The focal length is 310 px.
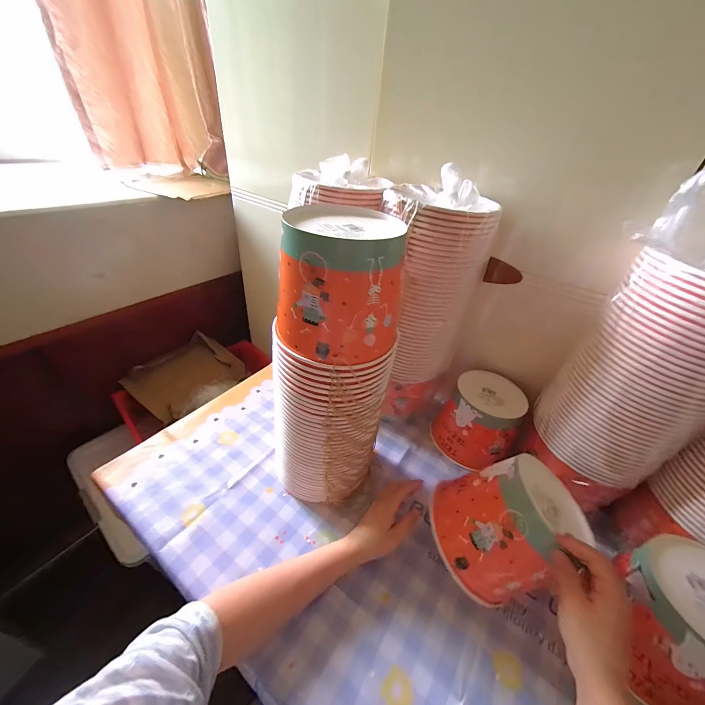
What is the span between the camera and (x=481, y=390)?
600 mm

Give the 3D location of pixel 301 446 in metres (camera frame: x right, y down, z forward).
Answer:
(-0.072, 0.133, 0.435)

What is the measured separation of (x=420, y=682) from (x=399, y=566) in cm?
11.7

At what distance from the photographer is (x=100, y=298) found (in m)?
0.911

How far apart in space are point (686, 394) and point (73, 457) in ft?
4.152

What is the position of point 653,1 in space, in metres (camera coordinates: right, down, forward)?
(0.413, -0.482, 0.422)

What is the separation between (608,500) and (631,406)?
190 millimetres

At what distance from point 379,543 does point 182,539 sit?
0.921 ft

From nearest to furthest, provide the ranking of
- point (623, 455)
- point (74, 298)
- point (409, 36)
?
point (623, 455) → point (409, 36) → point (74, 298)

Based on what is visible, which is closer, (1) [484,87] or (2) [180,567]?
(2) [180,567]

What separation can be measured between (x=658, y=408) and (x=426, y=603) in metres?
0.387

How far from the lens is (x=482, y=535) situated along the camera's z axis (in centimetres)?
37.5

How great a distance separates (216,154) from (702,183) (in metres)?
1.282

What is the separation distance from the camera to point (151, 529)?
0.440 metres

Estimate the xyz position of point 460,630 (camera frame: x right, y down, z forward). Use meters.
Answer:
(0.140, 0.363, 0.401)

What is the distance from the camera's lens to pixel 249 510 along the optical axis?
0.485 metres

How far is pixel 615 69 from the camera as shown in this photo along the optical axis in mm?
473

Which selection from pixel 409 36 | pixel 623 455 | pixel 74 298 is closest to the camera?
pixel 623 455

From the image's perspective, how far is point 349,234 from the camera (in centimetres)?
32.3

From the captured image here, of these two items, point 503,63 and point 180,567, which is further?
point 503,63

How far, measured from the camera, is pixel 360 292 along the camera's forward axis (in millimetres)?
301

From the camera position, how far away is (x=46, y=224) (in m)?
0.604

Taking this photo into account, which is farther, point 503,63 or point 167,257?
point 167,257
